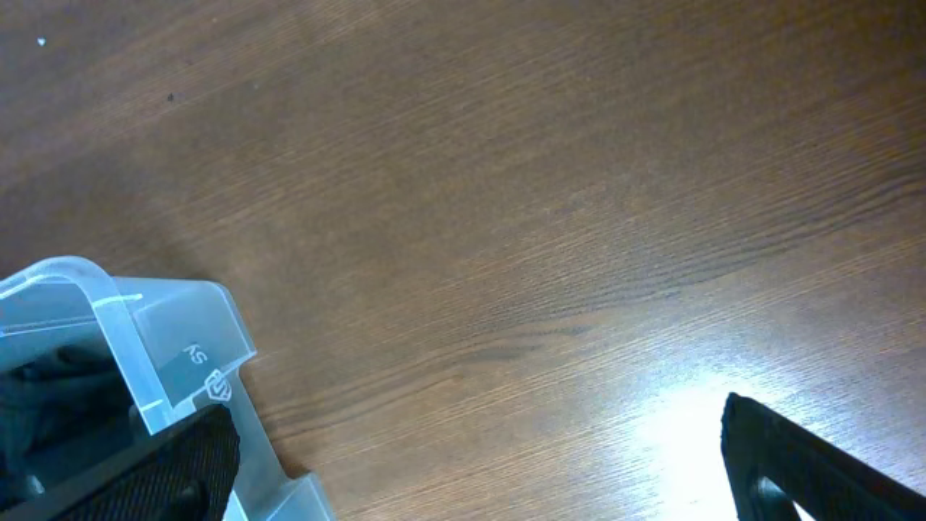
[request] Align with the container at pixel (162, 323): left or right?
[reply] left
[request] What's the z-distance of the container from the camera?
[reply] 26.3 cm
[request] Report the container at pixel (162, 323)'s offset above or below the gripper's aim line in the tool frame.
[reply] down: 7.1 cm
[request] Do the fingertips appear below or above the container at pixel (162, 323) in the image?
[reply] below
